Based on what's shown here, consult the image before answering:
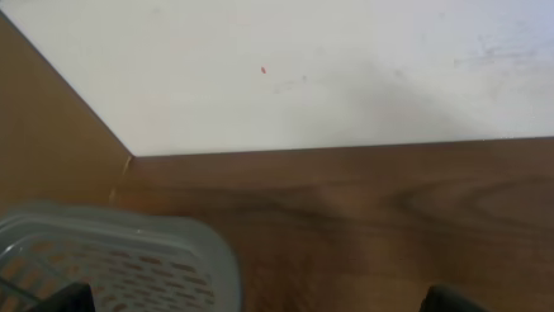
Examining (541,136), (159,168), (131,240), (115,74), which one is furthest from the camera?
(159,168)

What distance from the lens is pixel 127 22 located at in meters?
0.55

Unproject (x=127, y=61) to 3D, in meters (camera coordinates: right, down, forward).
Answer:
(-0.226, -0.142, 0.609)

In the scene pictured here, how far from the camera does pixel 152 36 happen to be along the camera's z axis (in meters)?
0.56

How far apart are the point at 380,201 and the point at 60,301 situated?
0.54 metres

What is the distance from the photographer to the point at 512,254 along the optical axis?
1.597 ft

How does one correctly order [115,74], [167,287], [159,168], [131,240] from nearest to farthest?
[131,240], [167,287], [115,74], [159,168]

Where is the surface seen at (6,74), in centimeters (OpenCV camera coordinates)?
(-39.1, -11.8, 57.3)

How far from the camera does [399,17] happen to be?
18.64 inches

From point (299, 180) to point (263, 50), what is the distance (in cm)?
21.5

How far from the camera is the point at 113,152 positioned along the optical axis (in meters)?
0.77

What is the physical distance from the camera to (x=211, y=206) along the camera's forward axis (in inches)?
26.65

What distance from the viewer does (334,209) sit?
0.60 m

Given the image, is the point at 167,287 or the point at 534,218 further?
the point at 534,218

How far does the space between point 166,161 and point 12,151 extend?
0.882 ft

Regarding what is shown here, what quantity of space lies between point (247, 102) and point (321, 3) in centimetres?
20.3

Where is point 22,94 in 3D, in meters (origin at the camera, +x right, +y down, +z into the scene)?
(-0.383, -0.092, 0.595)

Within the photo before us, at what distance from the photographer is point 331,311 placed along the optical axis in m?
0.51

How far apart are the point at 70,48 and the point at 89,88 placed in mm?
82

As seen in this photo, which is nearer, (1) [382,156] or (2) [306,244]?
(2) [306,244]

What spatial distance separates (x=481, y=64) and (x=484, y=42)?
0.03 m

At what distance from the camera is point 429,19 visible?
0.47 m
